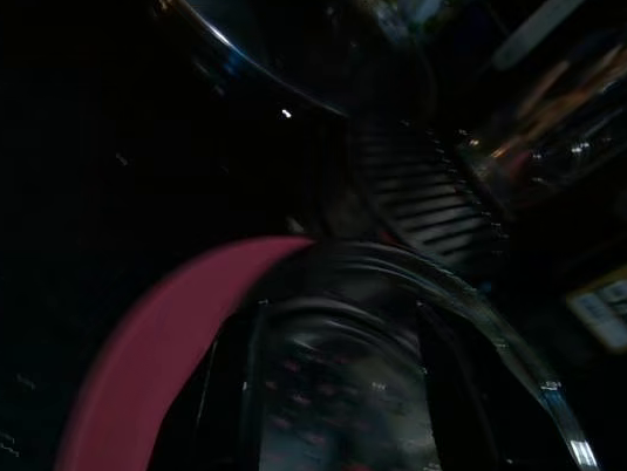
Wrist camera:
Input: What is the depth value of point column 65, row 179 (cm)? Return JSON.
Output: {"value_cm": 19.2}
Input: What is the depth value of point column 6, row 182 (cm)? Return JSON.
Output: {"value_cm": 17.7}
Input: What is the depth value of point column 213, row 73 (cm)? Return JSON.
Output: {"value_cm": 28.1}
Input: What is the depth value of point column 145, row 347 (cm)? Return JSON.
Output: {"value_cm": 14.9}
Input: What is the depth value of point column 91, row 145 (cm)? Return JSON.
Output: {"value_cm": 20.9}
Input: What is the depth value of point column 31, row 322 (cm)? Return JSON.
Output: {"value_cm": 15.3}
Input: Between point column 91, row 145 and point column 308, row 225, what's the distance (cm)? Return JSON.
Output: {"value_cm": 11.4}
